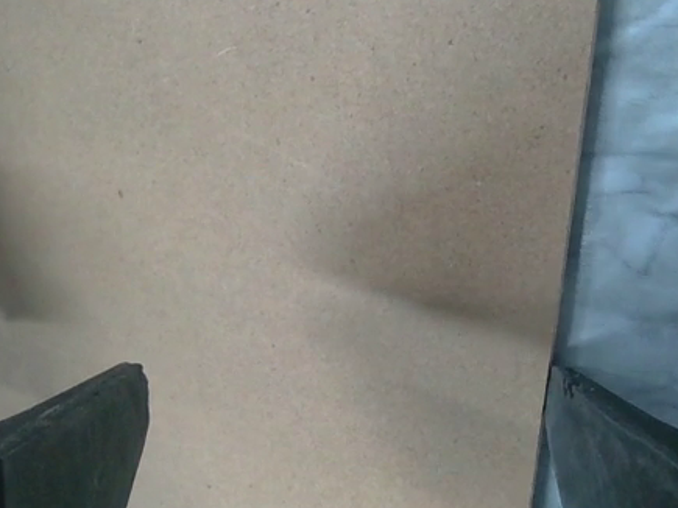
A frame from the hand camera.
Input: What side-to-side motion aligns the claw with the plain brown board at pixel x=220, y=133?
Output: left: 3.2 centimetres
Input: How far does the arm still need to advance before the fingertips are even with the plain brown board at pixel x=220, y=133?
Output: 6.2 centimetres
